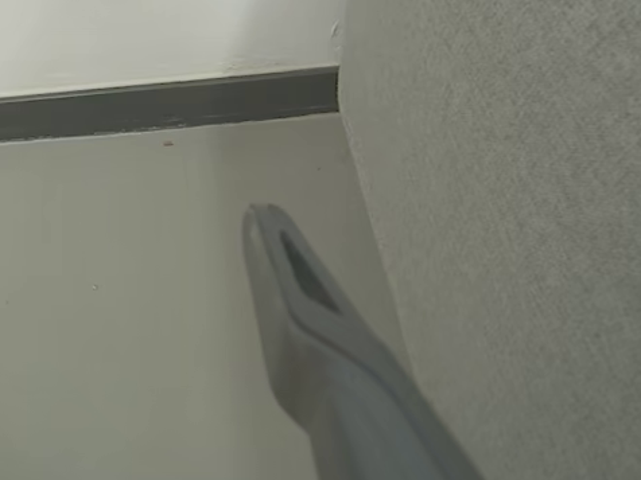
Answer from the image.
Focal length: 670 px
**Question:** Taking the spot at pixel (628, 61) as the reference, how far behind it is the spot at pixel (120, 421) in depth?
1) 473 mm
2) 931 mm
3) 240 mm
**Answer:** 3

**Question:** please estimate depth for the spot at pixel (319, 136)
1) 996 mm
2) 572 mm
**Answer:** 2

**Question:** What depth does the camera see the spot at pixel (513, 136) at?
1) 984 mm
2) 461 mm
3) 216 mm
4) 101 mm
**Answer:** 3

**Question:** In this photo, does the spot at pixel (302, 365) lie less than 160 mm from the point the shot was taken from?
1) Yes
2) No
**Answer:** 1

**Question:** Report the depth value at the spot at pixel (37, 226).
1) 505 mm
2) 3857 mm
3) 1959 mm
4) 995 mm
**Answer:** 1

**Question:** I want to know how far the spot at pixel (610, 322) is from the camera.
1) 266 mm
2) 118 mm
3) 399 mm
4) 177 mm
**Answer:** 4

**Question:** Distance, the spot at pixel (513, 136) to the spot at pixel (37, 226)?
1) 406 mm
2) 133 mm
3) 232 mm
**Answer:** 1

